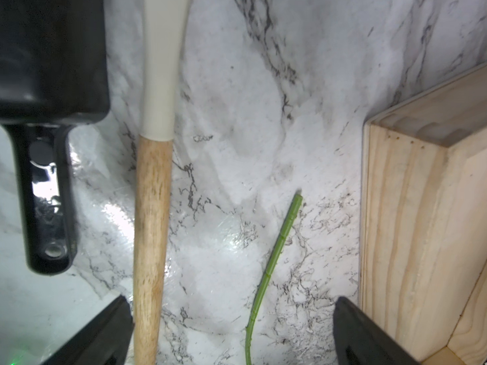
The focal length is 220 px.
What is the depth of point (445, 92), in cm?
14.5
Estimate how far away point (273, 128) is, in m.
0.127
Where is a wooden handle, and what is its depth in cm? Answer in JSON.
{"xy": [153, 160], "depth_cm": 9.8}
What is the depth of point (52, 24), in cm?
6.4
